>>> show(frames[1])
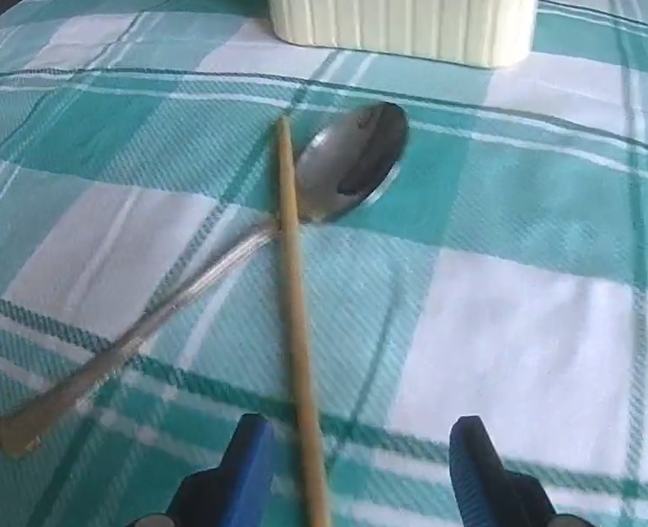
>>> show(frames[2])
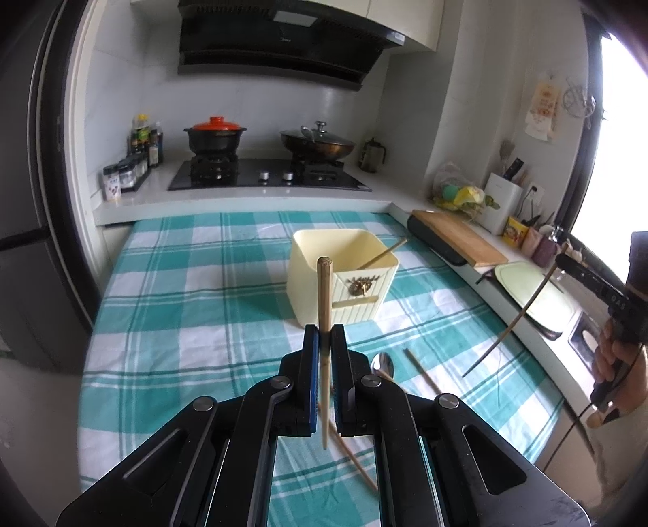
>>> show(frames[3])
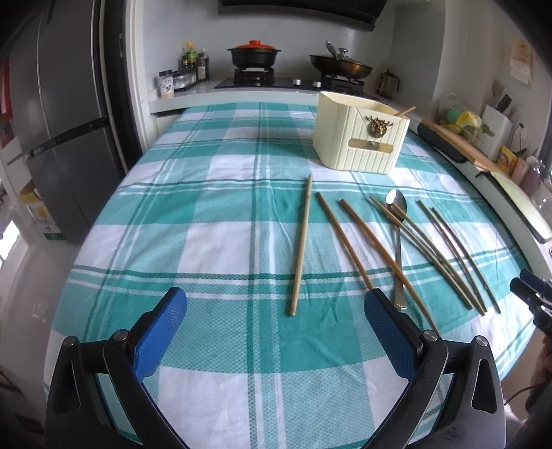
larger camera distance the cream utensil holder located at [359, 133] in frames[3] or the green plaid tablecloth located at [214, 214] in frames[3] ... cream utensil holder
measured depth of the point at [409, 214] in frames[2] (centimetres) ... 81.9
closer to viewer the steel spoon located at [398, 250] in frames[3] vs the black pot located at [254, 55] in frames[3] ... steel spoon
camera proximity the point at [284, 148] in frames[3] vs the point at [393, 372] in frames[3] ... point at [393, 372] in frames[3]
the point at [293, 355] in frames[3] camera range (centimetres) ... 15.7
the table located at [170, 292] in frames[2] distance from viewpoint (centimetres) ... 41.7
